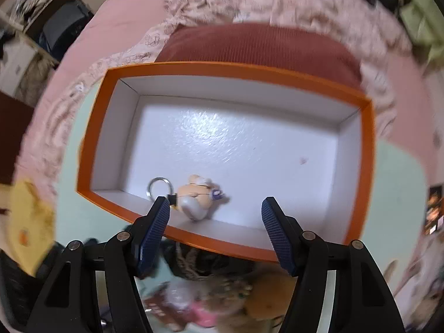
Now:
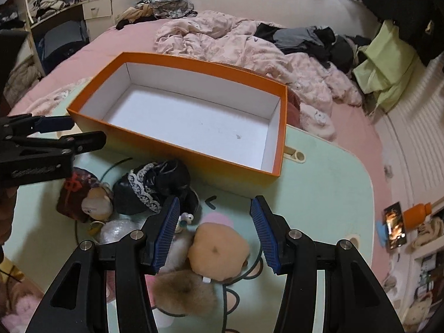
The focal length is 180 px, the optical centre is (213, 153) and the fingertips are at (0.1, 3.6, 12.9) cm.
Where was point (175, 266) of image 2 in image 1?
[231, 313]
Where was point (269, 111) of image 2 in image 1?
[339, 115]
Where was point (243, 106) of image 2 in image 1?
[301, 110]
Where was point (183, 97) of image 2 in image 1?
[214, 104]
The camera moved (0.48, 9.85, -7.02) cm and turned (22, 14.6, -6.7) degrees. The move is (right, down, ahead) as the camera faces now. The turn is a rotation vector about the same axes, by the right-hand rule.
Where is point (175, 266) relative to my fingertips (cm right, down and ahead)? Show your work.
Same point in image 1: (231, 313)
Lens distortion: too large to triangulate
Depth by eye ≈ 12.4 cm
Right of the camera ≈ -3.1 cm
Down from the camera ≈ 9.2 cm
From the fingertips = (right, down, depth) - fingertips = (-3.1, 9.2, 12.4) - (0.1, 3.6, 12.9) = (-3.2, 5.6, -0.5) cm
Between the fingers? no
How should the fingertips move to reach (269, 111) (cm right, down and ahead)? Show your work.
Same point in image 1: (339, 115)
Lens distortion: large, but it has little effect on this depth
Without the rotation = (339, 115) rotated by (-22, -14.6, 6.7) degrees = (280, 196)
Parallax in y = 196 - 111 = 85 px
Pixels from centre = 196 - 153 = 43 px
Depth = (focal length · move down - pixels from centre · move ahead) / parallax = (180 · 9.85 - 43 · (-7.02)) / 85 = (1773 - (-301.86)) / 85 = 2074.86 / 85 = 24.4 cm
Right of the camera ≈ 8.0 cm
Down from the camera ≈ -6.1 cm
From the fingertips = (right, down, depth) - fingertips = (8.0, -6.1, 24.4) - (0.1, 3.6, 12.9) = (7.9, -9.7, 11.5) cm
Between the fingers? no
